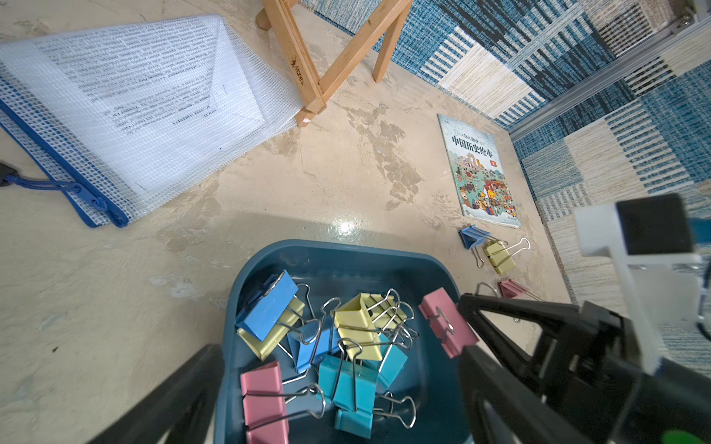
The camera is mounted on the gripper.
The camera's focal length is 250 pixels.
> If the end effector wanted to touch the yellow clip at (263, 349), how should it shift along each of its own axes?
Left by 6.3 cm / down by 8.5 cm / forward by 6.6 cm.
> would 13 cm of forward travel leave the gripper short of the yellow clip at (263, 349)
No.
